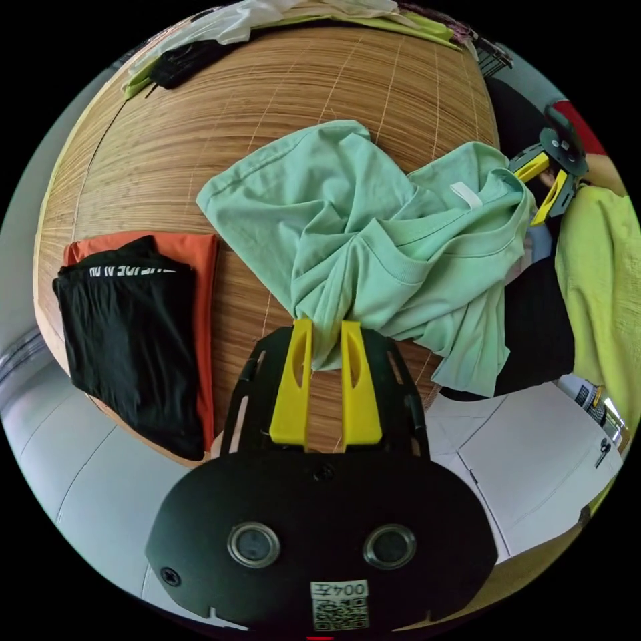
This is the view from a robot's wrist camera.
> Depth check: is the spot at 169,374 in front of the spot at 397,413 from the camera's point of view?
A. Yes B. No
B
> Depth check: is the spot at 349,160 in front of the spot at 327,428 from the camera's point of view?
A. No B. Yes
B
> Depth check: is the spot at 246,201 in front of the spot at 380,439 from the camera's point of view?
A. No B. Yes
A
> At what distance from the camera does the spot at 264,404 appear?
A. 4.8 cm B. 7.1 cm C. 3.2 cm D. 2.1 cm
B
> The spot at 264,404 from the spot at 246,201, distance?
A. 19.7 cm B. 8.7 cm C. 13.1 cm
A
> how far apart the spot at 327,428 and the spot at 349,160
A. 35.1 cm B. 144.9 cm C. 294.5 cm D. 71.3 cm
A
